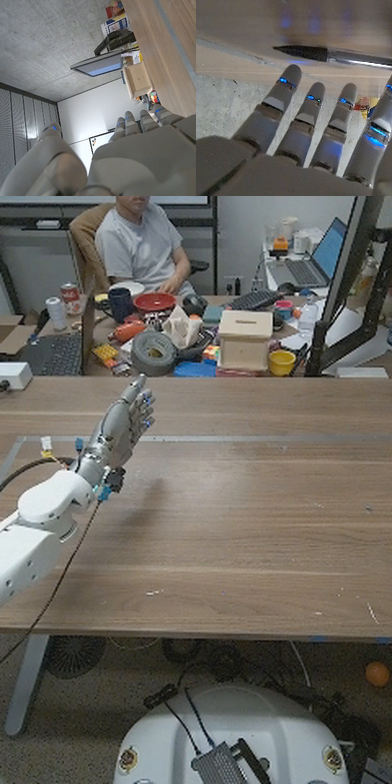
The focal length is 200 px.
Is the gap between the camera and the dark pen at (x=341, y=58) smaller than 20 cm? yes
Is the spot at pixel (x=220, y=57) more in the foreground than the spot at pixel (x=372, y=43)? no
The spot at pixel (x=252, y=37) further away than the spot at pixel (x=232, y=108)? no
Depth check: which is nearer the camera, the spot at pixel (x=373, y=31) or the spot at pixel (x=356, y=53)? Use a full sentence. Comparing how far the spot at pixel (x=373, y=31) and the spot at pixel (x=356, y=53) are from the camera, the nearer is the spot at pixel (x=373, y=31).
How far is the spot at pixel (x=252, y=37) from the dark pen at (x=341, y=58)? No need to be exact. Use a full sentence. Going straight from the spot at pixel (x=252, y=37) to the dark pen at (x=341, y=58) covers 5 cm.
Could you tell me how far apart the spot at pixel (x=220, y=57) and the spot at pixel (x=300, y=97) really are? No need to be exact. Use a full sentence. The distance from the spot at pixel (x=220, y=57) to the spot at pixel (x=300, y=97) is 51 cm.
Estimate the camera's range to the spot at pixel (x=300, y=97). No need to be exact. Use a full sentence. The camera sees the spot at pixel (x=300, y=97) at a depth of 72 cm.
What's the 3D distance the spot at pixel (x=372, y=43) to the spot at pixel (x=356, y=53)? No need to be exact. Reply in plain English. Straight-line distance, the spot at pixel (x=372, y=43) to the spot at pixel (x=356, y=53): 2 cm.
